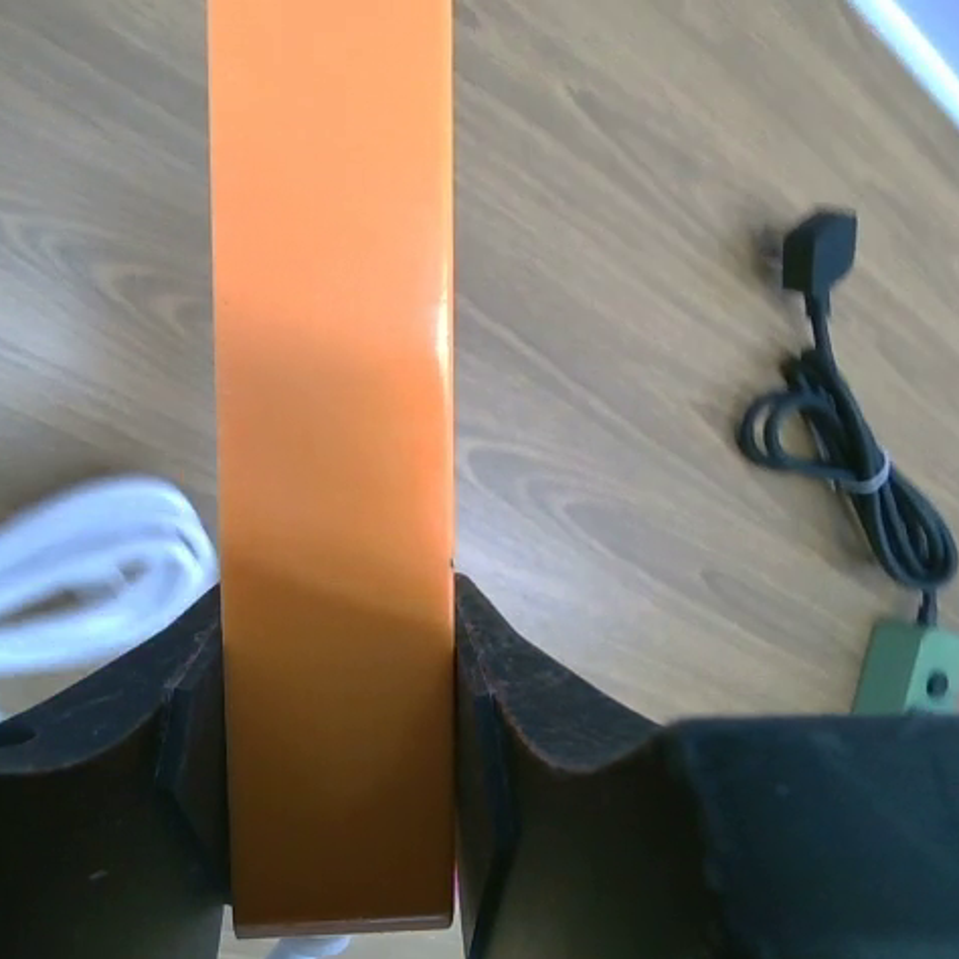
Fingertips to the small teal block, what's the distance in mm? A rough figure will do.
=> 421
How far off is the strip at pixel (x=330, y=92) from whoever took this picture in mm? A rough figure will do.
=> 98
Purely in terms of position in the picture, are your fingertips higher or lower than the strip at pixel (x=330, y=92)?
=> lower
